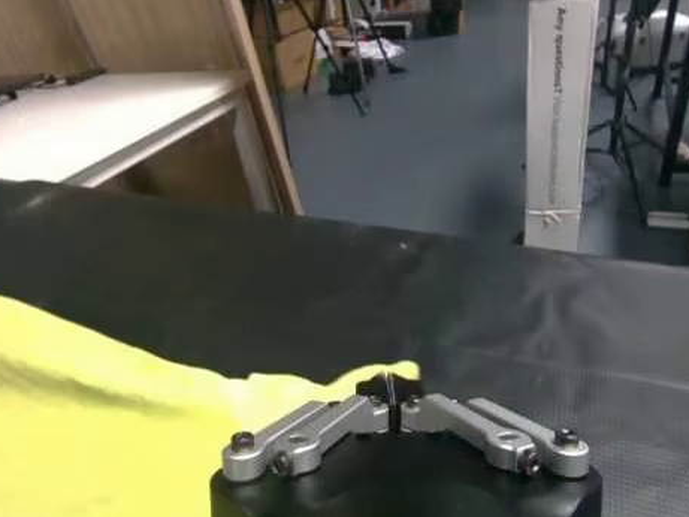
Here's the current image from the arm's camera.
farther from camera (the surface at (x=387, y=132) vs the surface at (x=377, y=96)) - the surface at (x=377, y=96)
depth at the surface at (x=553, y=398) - 1.0 ft
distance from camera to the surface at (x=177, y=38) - 4.9 ft
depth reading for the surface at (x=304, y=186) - 8.4 ft
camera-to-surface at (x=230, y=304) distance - 1.4 ft
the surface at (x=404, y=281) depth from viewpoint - 1.3 ft
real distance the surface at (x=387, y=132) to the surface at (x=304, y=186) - 2.4 ft
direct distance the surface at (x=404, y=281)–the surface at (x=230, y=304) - 0.5 ft
